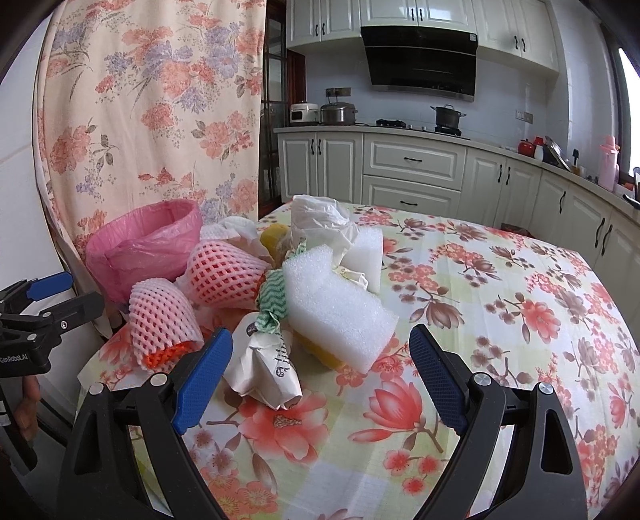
> Set the gripper width for the white foam block near [343, 318]: how wide is it (cm)?
5.8 cm
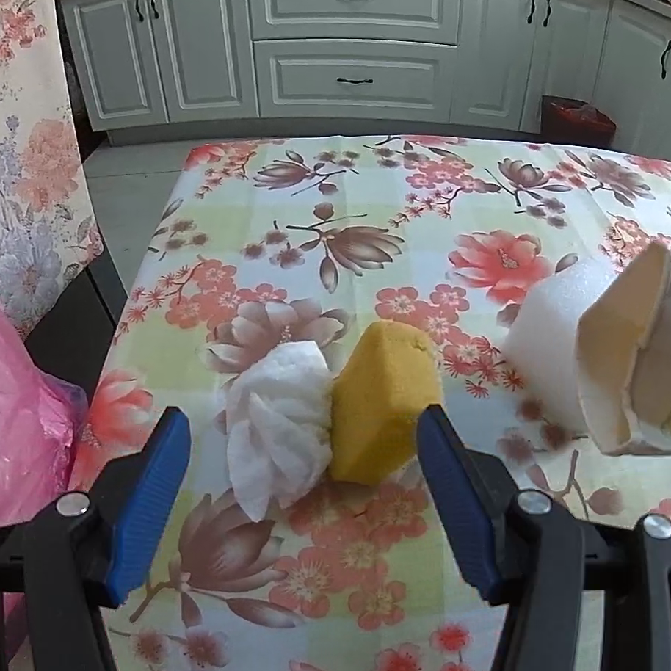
> Set the gripper width for the white tissue near [279, 404]: how wide is it (cm)?
4.3 cm
